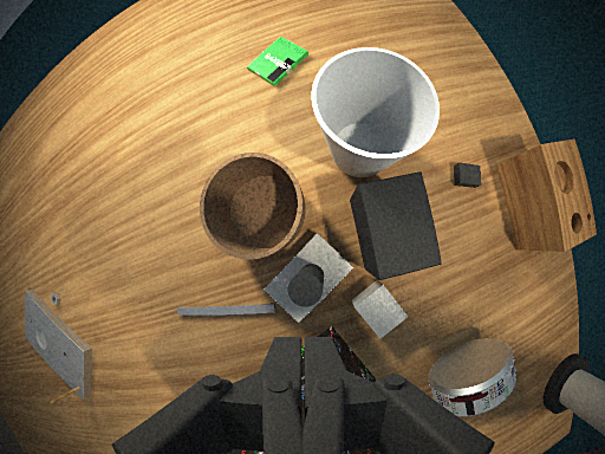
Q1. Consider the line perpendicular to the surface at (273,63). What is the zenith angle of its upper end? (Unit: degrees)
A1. Roughly 0°

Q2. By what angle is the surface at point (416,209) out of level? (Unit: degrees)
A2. Roughly 0°

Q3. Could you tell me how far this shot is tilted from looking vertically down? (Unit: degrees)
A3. Roughly 6°

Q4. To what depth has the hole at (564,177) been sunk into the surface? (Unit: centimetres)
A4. Roughly 1.0 cm

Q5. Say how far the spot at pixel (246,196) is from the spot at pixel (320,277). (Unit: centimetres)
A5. Roughly 11.6 cm

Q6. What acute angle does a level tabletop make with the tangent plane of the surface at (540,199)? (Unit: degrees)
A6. Roughly 90°

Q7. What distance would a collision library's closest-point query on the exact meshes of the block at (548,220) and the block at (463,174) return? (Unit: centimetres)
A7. Roughly 3.2 cm

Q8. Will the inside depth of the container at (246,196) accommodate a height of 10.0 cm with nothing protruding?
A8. No

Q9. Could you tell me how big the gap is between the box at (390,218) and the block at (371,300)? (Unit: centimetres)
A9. Roughly 1.3 cm

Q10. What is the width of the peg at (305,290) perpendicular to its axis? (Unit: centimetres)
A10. Roughly 2.2 cm

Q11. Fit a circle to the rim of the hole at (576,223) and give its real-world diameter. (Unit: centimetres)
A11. Roughly 1.9 cm

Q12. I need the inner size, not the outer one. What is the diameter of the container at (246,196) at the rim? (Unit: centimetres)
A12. Roughly 7.5 cm

